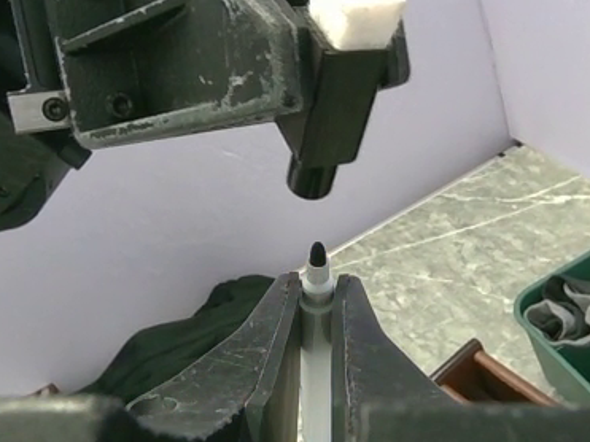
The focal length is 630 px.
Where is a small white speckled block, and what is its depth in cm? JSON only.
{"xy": [355, 5], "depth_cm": 8.6}
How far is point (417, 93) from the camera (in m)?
0.83
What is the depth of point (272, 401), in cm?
7.7
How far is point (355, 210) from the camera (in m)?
0.86
